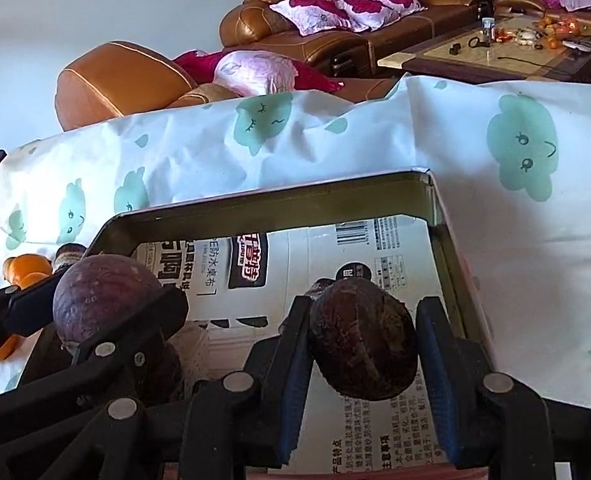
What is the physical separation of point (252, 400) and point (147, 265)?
19.5cm

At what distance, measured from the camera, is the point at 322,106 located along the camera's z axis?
261 mm

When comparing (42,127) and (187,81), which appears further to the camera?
(42,127)

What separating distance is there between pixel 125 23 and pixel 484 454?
262.8 centimetres

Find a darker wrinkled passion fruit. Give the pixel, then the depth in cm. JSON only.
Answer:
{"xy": [362, 341], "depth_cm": 10.0}

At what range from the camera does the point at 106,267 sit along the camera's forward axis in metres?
0.142

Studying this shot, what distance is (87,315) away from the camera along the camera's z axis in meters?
0.129

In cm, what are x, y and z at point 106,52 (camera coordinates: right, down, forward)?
(-71.9, -64.9, 118.8)

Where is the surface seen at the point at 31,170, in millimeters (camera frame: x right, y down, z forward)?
(-298, -68, 357)

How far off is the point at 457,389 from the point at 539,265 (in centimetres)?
14.0

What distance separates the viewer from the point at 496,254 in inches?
7.50

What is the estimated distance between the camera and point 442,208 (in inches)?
6.41

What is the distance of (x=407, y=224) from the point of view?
0.217 meters

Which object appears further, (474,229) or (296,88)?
(296,88)

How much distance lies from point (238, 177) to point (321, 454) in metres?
0.181

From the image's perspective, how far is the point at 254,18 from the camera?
7.254 feet

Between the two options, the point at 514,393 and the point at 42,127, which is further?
the point at 42,127

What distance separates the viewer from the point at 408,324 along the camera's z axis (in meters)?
0.107
